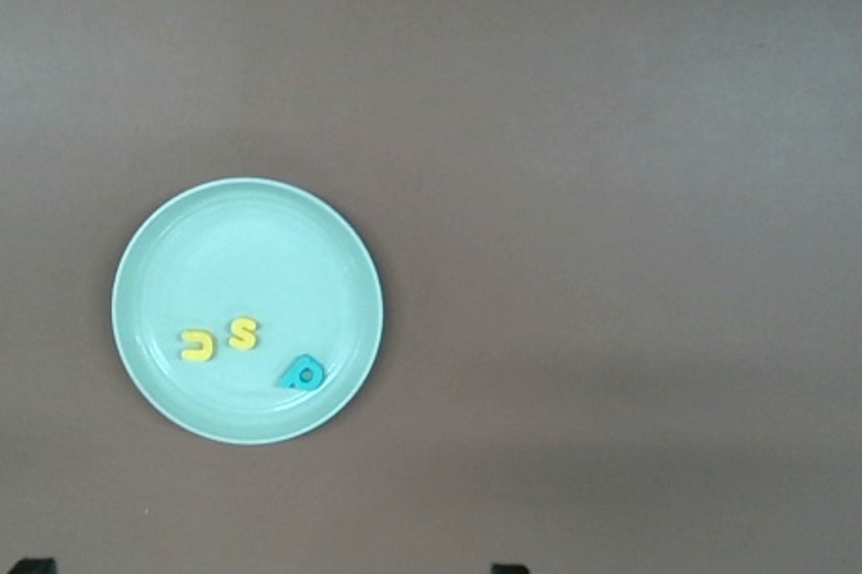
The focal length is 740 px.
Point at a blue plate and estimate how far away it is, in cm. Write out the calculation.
Position in the image: (245, 277)
Endpoints: (112, 311), (381, 311)
Size in the image = 381 - 112 = 269 px
Actual size ≈ 19.9 cm
Distance = focal length · actual size / size in the image = 740 · 19.9 / 269 = 54.7 cm
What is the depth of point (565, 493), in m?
0.589
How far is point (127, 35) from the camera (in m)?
0.528
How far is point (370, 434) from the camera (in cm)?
58.1
